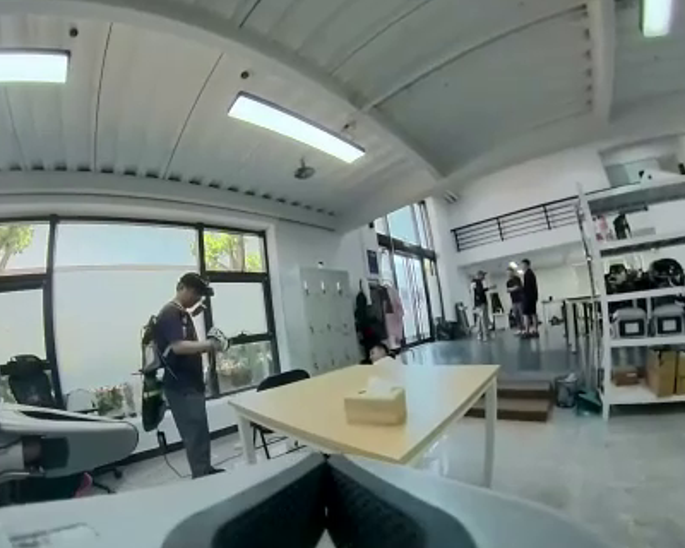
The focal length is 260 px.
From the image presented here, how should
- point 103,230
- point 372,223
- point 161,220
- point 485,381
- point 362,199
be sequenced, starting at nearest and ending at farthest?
point 485,381, point 103,230, point 161,220, point 362,199, point 372,223

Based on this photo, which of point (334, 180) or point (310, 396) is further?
point (334, 180)

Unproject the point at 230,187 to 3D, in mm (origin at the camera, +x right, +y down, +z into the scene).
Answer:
(-1267, -1028, 2841)

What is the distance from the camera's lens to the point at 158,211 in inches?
94.36

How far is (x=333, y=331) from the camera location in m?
3.114

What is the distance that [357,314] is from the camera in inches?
158.43

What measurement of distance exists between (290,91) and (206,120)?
69.7 centimetres

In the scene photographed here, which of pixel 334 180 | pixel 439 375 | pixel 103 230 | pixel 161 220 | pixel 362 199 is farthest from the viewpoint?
pixel 362 199

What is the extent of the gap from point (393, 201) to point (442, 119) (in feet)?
4.284

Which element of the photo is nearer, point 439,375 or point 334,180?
point 439,375

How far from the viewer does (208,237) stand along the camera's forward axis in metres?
2.951

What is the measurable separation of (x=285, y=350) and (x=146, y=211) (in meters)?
2.266

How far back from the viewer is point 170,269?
100.55 inches

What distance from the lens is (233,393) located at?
2.715 metres

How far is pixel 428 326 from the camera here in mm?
5421

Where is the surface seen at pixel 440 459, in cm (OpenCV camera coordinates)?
(72.7, 129.0, 148.1)

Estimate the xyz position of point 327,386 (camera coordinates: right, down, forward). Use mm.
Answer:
(-70, 549, 1187)

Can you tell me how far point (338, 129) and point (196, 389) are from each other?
7.841ft

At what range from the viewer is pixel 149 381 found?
4.645ft

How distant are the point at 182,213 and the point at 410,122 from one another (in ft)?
8.075

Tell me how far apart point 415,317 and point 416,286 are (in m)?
0.663

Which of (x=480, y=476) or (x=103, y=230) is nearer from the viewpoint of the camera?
(x=480, y=476)

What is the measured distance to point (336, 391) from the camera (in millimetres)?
1076
